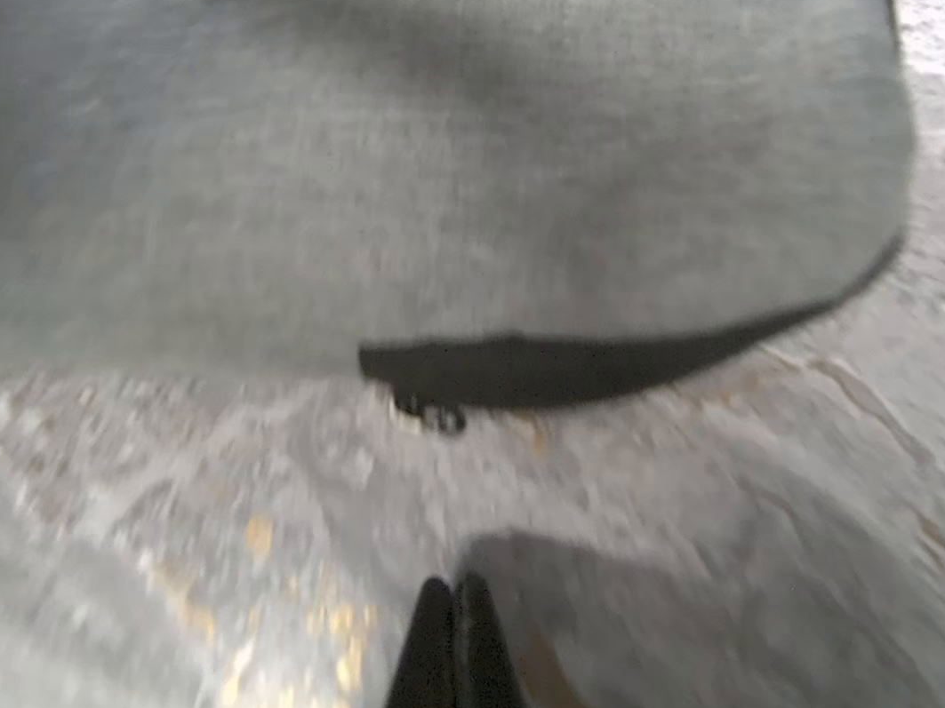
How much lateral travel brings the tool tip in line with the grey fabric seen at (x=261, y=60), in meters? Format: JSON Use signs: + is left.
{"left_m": 0.040}
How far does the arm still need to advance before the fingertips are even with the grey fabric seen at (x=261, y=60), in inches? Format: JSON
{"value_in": 2.1}
